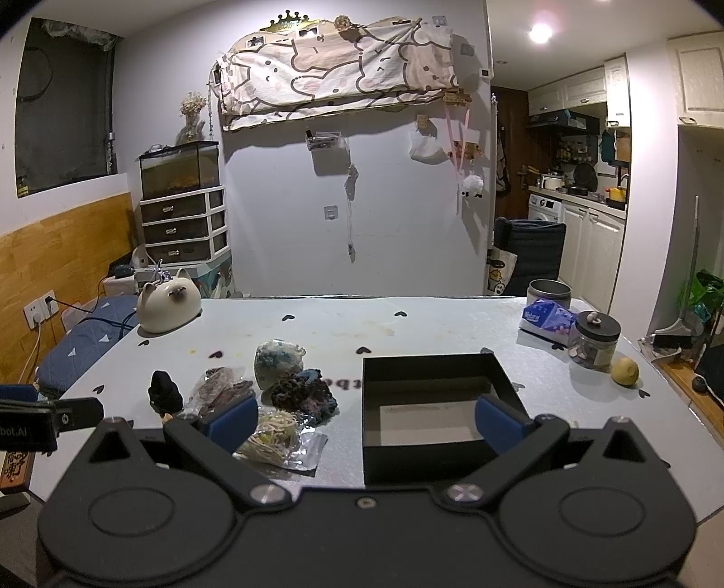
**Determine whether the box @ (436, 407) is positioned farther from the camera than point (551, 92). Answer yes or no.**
no

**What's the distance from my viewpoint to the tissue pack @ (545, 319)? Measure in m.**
That's 0.637m.

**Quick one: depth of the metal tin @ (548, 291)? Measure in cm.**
Around 71.4cm.

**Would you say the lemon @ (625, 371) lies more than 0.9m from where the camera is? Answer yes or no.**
no

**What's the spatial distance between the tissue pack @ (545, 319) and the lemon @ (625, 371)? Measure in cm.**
My estimate is 21.1cm.

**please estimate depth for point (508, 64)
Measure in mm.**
Maybe 2031mm.

